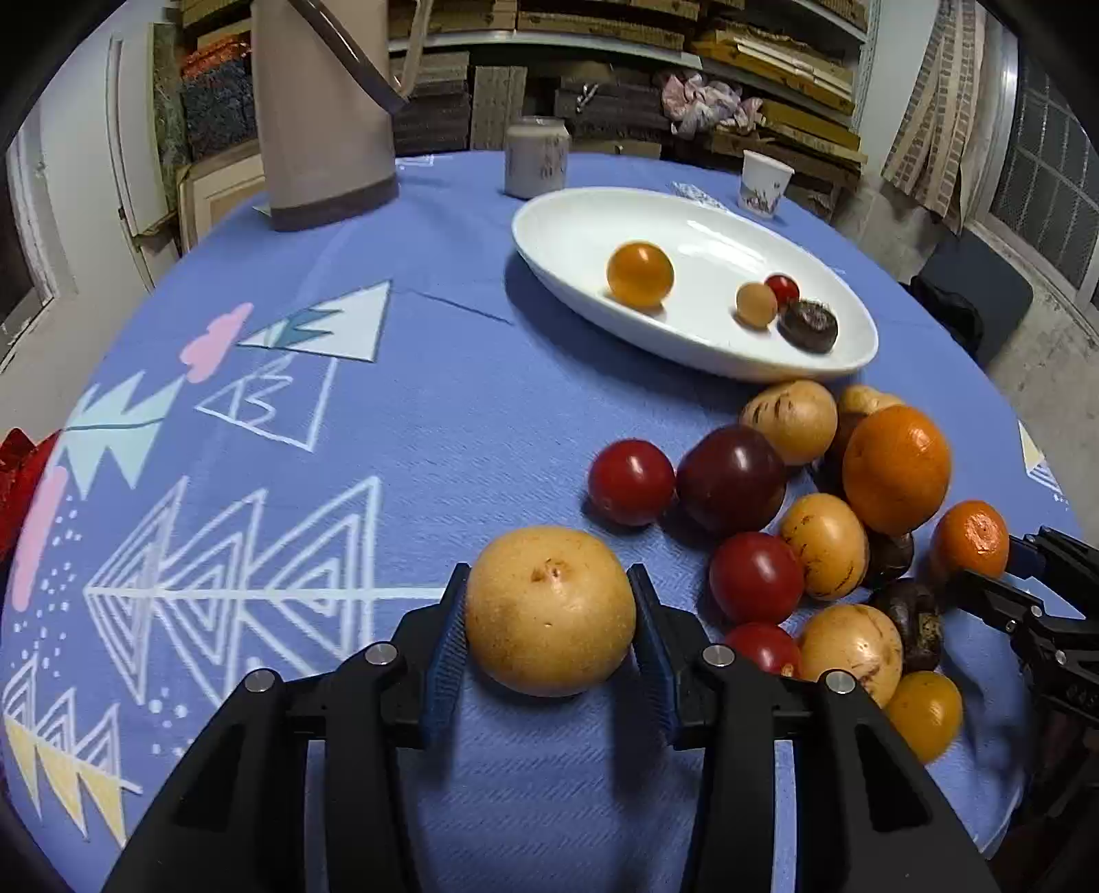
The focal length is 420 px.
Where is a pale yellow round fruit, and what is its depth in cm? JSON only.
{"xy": [550, 619], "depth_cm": 8.8}
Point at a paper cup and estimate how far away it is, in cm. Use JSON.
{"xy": [766, 183], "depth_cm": 40.4}
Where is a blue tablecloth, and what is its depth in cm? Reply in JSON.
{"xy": [413, 426], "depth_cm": 17.4}
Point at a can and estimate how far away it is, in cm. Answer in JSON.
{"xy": [538, 156], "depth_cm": 33.2}
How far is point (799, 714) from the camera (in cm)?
6.1
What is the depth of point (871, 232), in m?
1.14
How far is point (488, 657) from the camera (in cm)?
9.3
